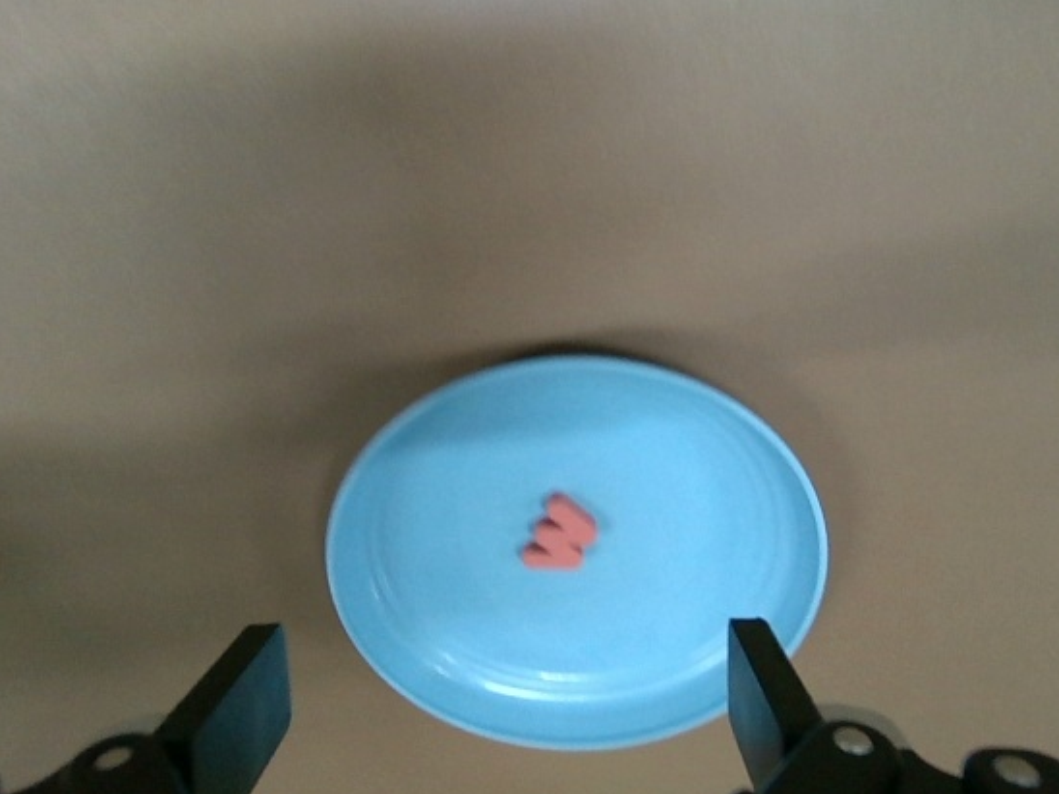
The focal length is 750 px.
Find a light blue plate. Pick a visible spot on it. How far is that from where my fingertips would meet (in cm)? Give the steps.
Where the fingertips would meet: at (509, 630), depth ≈ 16.4 cm
Light blue plate: at (600, 655), depth ≈ 33.7 cm
Ahead = object depth - fingertip depth = 33.7 - 16.4 = 17.3 cm
Right of the fingertips ≈ 2.9 cm
Down from the fingertips ≈ 7.4 cm
Straight-line distance = √(ahead² + right² + down²) = √(17.3² + 2.9² + 7.4²) = 19.0 cm
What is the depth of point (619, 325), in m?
0.273
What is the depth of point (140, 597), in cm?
33.7
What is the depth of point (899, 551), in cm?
31.6
